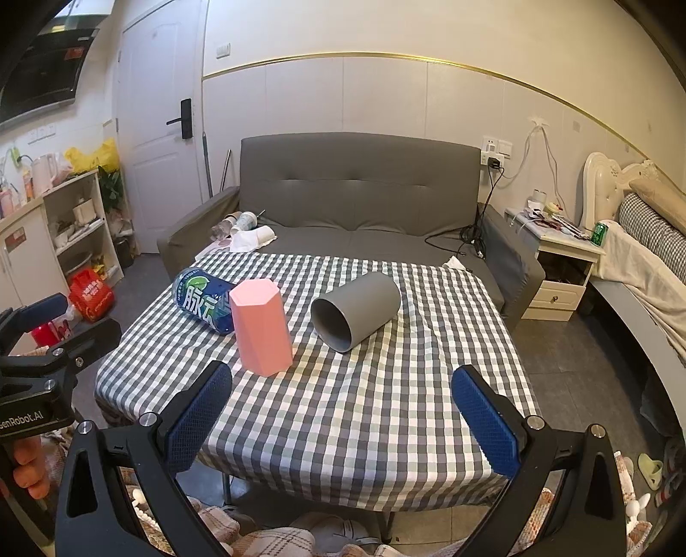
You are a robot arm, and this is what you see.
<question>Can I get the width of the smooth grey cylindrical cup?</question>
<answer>roughly 6.6 cm</answer>
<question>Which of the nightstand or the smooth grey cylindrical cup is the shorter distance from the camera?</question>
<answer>the smooth grey cylindrical cup</answer>
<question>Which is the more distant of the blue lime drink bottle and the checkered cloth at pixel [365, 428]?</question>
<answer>the blue lime drink bottle</answer>
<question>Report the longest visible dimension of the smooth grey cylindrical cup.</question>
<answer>roughly 11.9 cm</answer>
